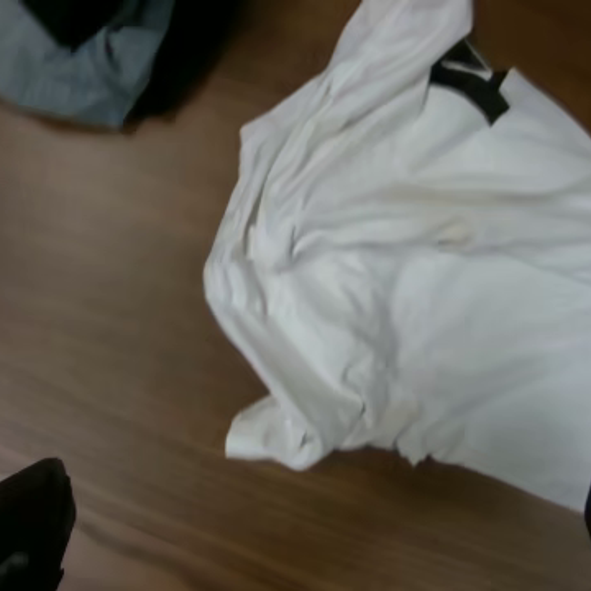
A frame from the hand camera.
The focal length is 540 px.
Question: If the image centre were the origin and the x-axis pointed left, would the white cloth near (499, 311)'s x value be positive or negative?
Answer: negative

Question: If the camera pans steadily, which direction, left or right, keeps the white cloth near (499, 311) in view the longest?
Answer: right

